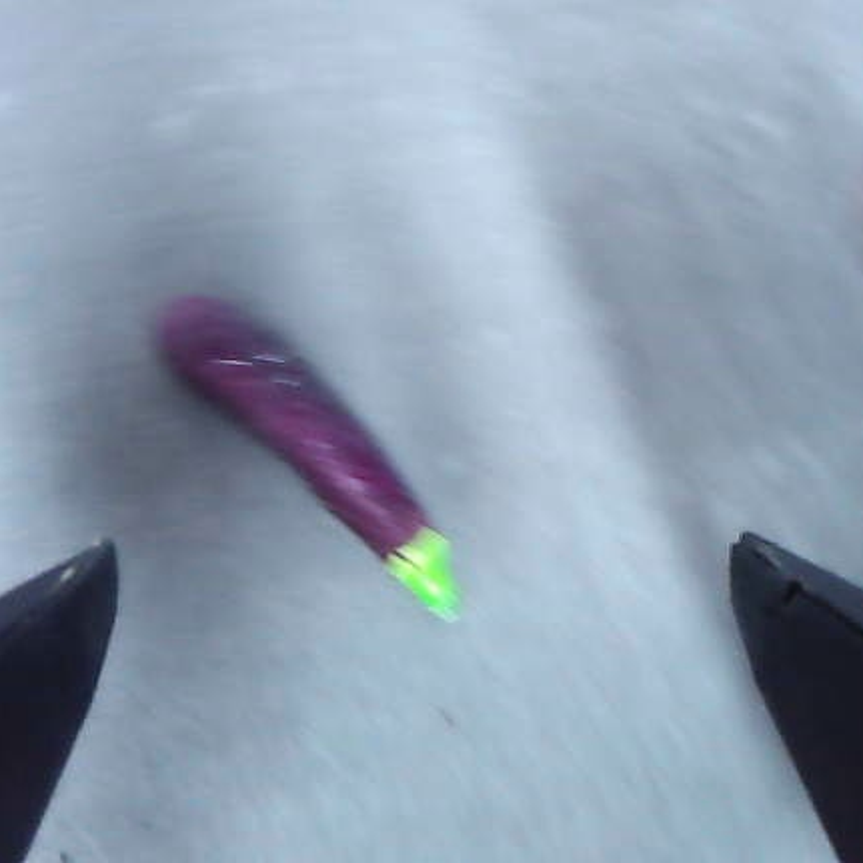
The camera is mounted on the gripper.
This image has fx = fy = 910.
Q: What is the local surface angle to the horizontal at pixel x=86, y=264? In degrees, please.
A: about 0°
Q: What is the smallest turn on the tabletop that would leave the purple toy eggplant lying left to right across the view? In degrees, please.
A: about 40°
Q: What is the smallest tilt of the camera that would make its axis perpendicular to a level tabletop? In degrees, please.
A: about 23°
